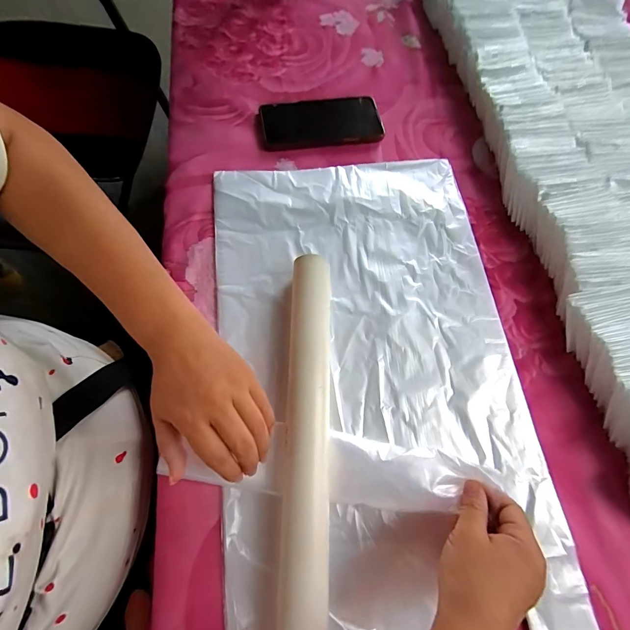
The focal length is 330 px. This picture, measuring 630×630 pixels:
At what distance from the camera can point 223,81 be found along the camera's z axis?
18.63 inches

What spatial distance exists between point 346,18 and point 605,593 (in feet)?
2.576

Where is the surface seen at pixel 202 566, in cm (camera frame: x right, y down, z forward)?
(-9.6, 21.5, 27.9)

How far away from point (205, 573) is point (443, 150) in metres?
0.557

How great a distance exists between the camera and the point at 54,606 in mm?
250

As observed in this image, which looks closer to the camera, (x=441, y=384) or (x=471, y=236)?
(x=441, y=384)

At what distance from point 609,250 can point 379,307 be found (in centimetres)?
25.6

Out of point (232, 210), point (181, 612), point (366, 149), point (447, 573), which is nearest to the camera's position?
point (447, 573)

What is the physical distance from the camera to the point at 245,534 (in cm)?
29.4

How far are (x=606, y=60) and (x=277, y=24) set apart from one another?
48.1 cm

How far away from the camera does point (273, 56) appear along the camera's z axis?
0.493 m

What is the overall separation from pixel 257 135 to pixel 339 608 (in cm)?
52.2

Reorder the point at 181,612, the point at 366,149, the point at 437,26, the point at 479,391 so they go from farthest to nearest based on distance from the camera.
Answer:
the point at 437,26 > the point at 366,149 > the point at 479,391 > the point at 181,612

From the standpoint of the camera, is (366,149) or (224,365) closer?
(224,365)

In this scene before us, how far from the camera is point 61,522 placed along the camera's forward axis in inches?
10.24

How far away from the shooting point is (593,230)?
363 millimetres

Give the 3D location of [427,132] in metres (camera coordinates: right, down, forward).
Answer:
(0.159, -0.258, 0.464)

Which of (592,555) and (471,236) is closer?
(592,555)

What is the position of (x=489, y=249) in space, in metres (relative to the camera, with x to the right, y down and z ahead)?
(0.213, -0.080, 0.399)

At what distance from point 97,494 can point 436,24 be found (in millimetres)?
756

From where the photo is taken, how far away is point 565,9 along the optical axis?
0.483 m

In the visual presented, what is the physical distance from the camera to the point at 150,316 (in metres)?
0.269

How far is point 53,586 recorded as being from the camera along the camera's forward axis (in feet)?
0.813
